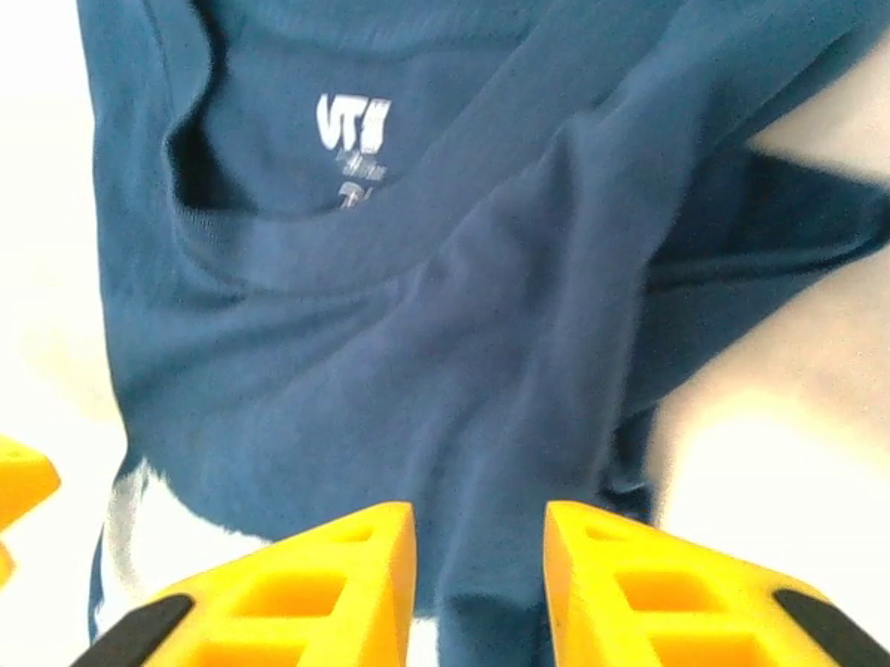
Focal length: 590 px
<question>Along the line the hand is pointing, how far ahead of the fingertips does the navy cloth at (x=461, y=343) lie, in millimetres?</question>
<answer>46 millimeters</answer>
<question>Is the navy cloth at (x=461, y=343) within 20 millimeters of the gripper's line of approach?</question>
<answer>yes</answer>
